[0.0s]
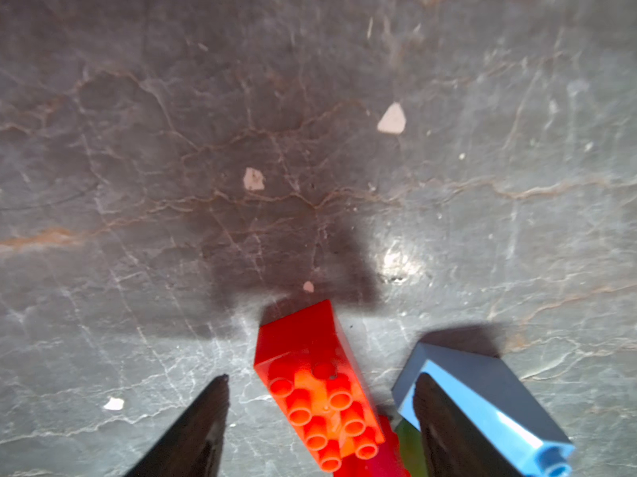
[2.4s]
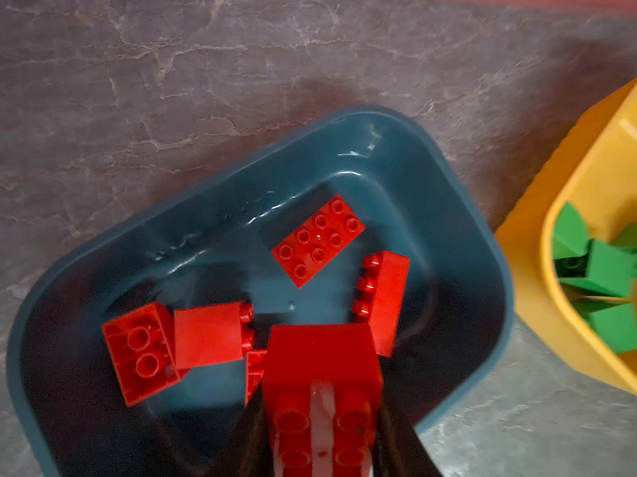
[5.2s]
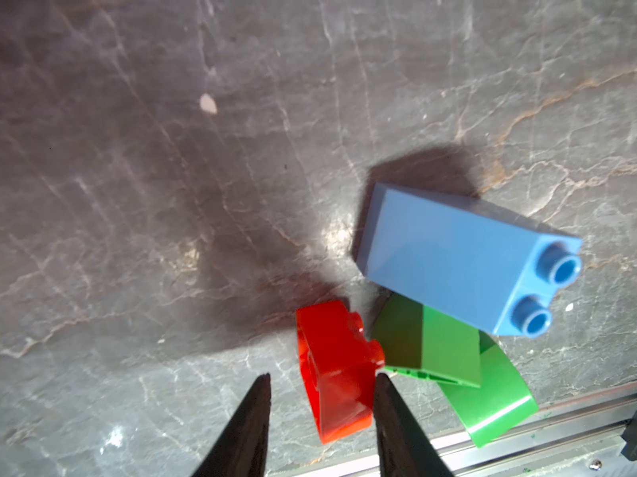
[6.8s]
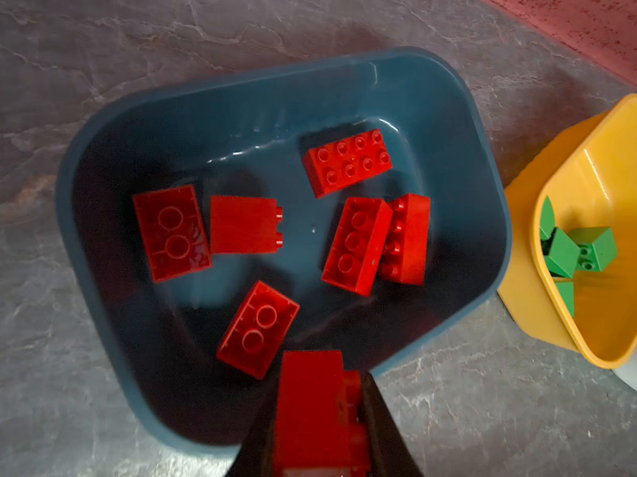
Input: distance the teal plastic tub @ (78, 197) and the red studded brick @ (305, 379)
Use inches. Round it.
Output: 5 in
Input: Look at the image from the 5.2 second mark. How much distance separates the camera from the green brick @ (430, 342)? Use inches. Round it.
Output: 4 in
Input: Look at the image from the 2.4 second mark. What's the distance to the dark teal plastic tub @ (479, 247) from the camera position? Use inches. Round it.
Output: 6 in
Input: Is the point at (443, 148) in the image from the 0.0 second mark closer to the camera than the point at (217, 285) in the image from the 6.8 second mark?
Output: Yep
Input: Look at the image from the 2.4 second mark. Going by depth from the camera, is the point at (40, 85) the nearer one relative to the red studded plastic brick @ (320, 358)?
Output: Nope
